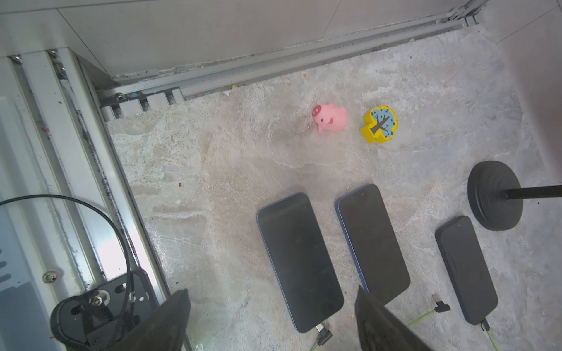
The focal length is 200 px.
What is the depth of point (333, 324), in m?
0.238
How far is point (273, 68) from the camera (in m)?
0.270
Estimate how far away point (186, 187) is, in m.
0.214
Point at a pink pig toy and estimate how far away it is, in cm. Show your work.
Position in the image: (328, 115)
Edge pixels: (313, 120), (347, 115)
Apparent size = sqrt((347 - 313)**2 + (120 - 115)**2) = 34 px
Actual size ~ 4.3 cm
Distance from the camera = focal length * actual size / apparent size = 200 * 4.3 / 34 = 25.3 cm
